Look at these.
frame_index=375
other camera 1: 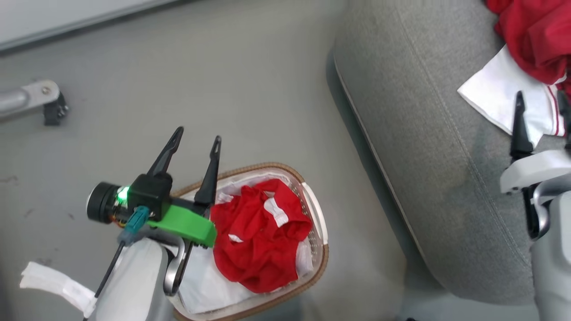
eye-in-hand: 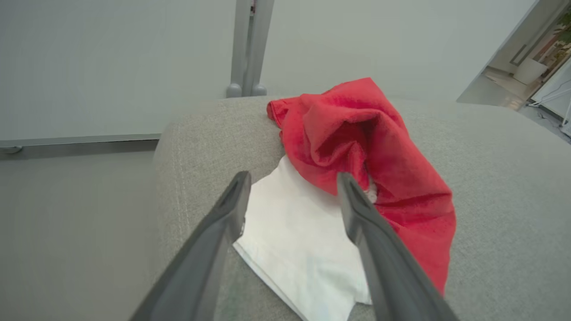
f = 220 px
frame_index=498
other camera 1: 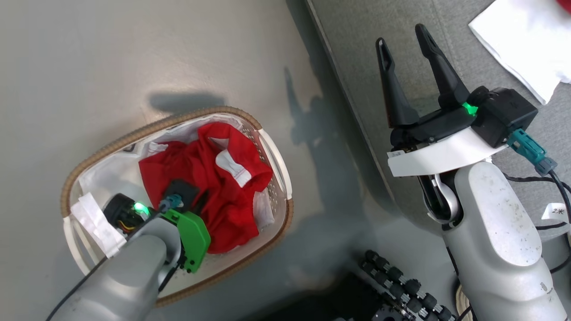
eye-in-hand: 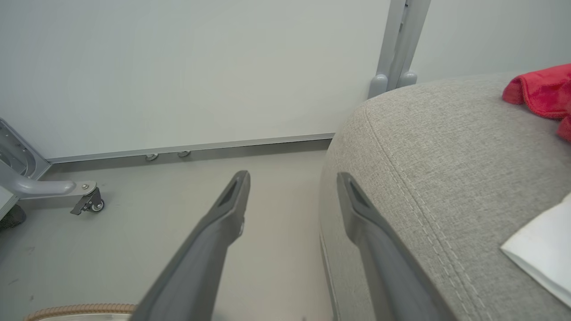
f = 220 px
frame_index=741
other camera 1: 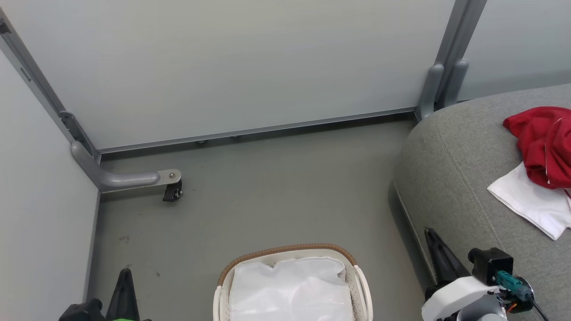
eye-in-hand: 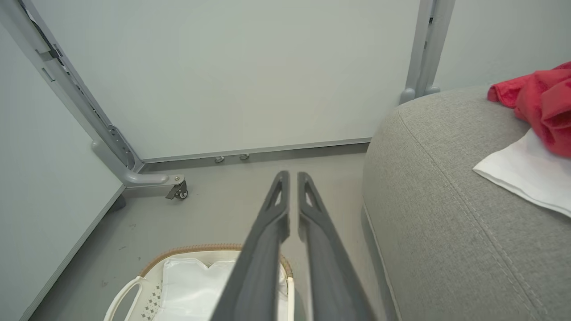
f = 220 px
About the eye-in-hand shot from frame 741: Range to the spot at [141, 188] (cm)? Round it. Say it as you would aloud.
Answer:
Eighty-three centimetres.
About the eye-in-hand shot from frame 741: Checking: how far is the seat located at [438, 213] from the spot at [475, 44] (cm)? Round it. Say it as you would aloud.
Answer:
Fifty-six centimetres.
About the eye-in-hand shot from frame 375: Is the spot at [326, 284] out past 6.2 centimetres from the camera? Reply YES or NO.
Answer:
YES.
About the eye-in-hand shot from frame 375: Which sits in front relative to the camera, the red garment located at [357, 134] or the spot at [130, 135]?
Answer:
The red garment located at [357, 134].
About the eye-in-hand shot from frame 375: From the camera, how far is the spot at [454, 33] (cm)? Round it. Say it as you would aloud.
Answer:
Seventy centimetres.
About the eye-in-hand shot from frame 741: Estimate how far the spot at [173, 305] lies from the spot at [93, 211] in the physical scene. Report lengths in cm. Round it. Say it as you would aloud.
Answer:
Forty-one centimetres.
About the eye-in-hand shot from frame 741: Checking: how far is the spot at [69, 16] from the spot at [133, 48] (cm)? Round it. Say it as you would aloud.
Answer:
Sixteen centimetres.
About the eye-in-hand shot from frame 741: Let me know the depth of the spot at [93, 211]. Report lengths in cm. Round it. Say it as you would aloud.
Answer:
Sixty-one centimetres.
